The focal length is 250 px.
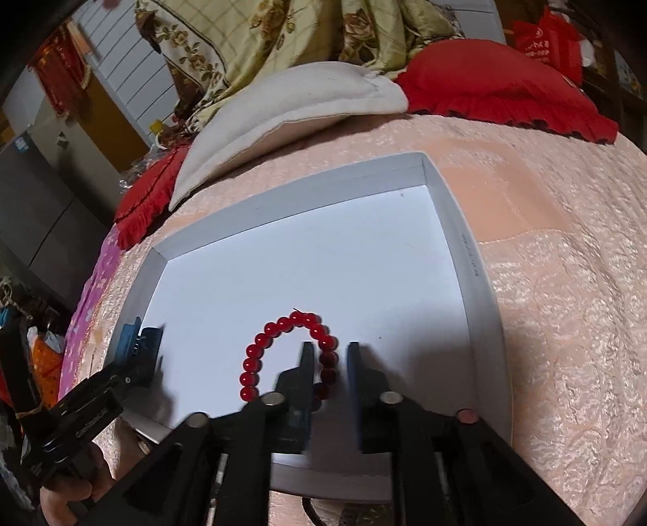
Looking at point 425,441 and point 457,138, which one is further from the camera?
point 457,138

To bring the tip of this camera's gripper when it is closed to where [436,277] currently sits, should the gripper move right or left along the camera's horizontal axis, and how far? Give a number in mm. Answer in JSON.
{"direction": "right", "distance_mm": 66}

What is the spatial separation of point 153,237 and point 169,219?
0.241 ft

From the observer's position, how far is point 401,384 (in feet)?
0.380

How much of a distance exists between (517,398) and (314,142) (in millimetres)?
369

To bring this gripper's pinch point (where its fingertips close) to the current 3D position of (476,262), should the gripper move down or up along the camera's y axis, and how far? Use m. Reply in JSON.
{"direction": "up", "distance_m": 0.048}

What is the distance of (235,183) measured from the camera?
0.342m

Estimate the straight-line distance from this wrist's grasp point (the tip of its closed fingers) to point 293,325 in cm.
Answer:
3.5

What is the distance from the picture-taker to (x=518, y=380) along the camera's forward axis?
9.0 cm

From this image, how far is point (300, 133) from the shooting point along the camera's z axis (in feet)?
0.999

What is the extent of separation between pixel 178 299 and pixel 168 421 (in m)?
0.130

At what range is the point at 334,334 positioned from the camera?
0.146 meters

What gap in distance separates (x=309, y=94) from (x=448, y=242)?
0.872 feet

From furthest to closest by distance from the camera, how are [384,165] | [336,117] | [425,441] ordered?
[336,117]
[384,165]
[425,441]

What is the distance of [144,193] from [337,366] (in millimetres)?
528

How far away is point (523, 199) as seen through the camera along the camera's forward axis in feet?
0.446

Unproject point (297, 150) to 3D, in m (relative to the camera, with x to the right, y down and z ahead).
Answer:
(-0.041, -0.199, 0.324)

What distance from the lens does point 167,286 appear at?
0.862 ft

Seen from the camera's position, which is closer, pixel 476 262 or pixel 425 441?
pixel 425 441

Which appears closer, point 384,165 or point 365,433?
point 365,433

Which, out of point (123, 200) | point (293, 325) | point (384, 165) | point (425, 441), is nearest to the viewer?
point (425, 441)

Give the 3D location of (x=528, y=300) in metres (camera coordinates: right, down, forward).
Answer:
(0.114, 0.008, 0.106)

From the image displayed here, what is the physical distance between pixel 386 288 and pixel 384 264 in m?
0.019

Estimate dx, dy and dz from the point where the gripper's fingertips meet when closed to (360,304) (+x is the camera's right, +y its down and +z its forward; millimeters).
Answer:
(20, -26, 21)

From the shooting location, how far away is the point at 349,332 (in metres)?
0.144

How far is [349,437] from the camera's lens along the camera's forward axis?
11.0 cm

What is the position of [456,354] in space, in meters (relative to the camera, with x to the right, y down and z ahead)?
(0.067, 0.034, 0.112)
